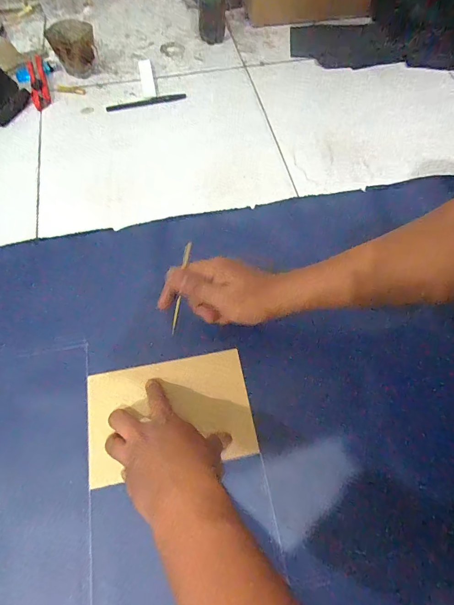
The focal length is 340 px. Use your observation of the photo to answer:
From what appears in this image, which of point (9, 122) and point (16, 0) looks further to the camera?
point (16, 0)

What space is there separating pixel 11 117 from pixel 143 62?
27.1 centimetres

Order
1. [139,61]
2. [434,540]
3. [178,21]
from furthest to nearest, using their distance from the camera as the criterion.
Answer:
[178,21]
[139,61]
[434,540]

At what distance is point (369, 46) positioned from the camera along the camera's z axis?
0.805m

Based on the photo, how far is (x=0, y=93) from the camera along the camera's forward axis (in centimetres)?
57.0

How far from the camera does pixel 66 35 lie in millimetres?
599

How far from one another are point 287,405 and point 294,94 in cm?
55.5

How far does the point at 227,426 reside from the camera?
0.381 metres

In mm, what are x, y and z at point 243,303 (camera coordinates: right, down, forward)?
(17, 1, 337)

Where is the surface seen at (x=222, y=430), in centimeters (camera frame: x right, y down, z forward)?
(-0.5, 14.4, 37.9)

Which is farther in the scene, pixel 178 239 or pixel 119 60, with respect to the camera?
pixel 119 60

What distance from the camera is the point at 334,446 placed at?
389 millimetres

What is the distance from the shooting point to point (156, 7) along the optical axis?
2.511ft

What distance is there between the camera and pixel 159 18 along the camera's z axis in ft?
2.436

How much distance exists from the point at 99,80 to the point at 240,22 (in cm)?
35.1

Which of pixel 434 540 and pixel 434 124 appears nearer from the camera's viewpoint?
pixel 434 540

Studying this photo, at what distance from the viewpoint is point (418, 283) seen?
0.323 m

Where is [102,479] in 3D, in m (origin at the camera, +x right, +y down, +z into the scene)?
(-0.131, 0.187, 0.355)

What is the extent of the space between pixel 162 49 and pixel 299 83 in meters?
0.294

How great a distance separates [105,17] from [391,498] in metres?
1.032

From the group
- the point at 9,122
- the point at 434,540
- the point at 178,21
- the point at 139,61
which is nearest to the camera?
the point at 434,540

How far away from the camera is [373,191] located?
53.0 centimetres

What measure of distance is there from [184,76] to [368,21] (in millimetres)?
447
